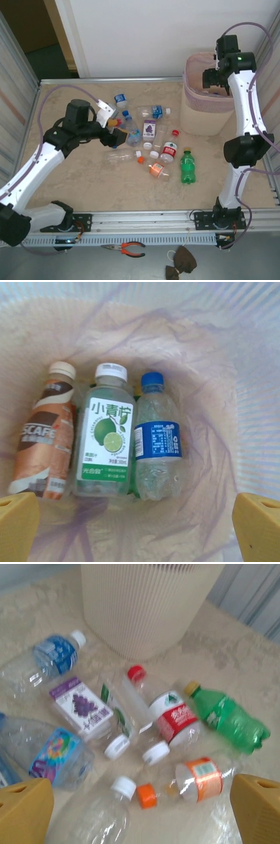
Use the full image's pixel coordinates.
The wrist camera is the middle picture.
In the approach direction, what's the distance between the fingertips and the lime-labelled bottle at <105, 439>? 6.2 inches or so.
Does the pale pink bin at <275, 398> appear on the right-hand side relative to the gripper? Yes.
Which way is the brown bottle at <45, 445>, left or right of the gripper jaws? I'd say left.
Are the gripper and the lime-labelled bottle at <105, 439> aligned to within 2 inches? No.
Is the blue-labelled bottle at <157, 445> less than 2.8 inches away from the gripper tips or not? No.
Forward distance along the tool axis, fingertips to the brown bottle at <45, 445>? Roughly 5.2 inches ahead of the tips.
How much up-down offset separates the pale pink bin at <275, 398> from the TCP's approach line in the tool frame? Roughly 0.7 inches up.
